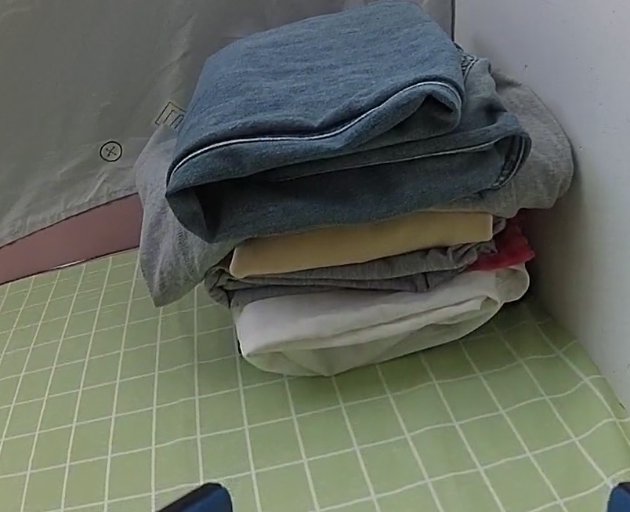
Does the green grid mat at pixel (x=380, y=426) sit beyond the 0.95 m mark from the camera? True or false?
Answer:
false
Can you tell how far the folded blue denim garment at pixel (x=327, y=128) is from the camera, in m? Number only.
Answer:
0.370
please estimate depth for the surface at (x=253, y=309)
(Unit: m) Number only.
Answer:
0.423
How far is the surface at (x=492, y=496) from where the picture was taken, in m? Number only.
Answer:
0.346
